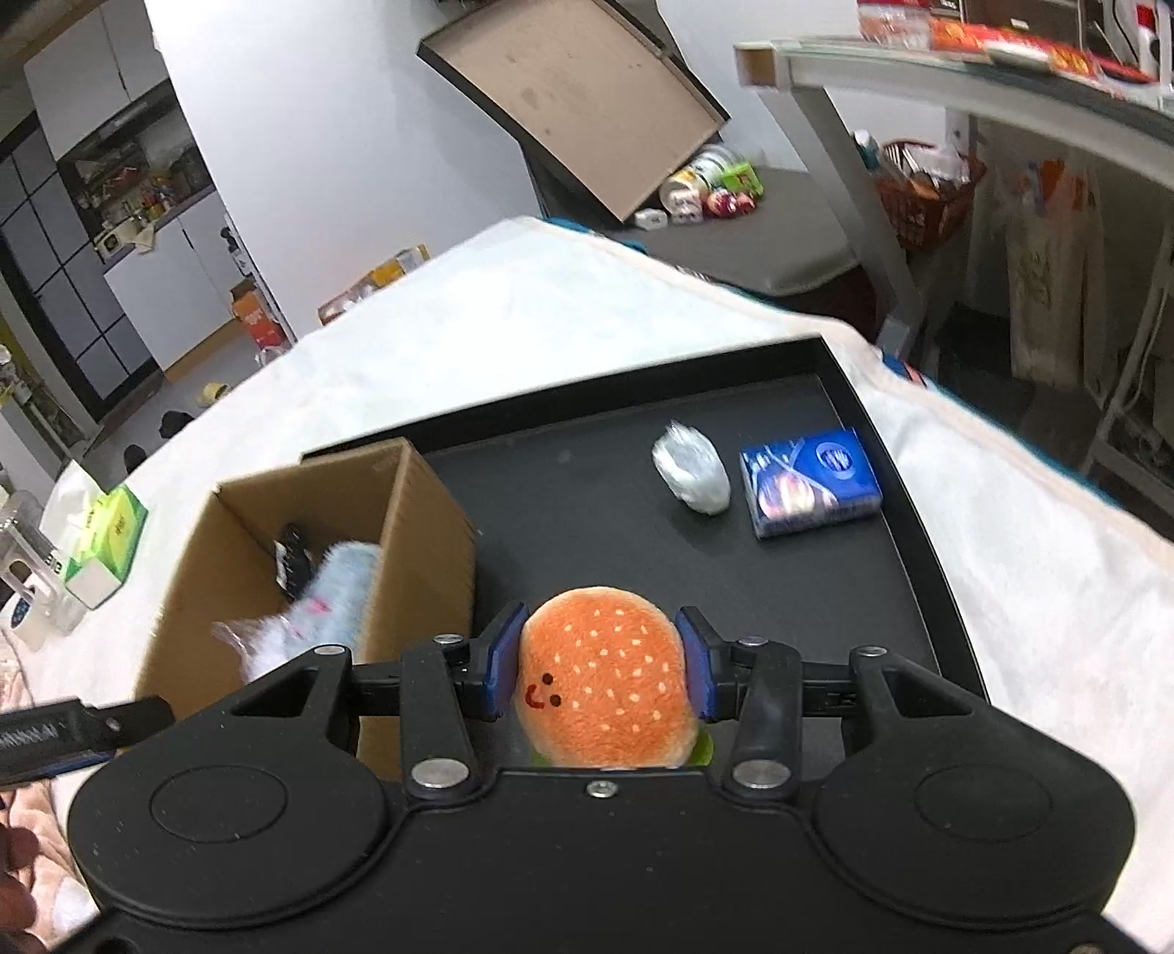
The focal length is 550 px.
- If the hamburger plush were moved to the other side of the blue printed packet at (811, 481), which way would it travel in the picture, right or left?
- right
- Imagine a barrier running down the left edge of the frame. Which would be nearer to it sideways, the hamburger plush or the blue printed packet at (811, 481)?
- the hamburger plush
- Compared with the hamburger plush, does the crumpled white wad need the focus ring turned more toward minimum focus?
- no
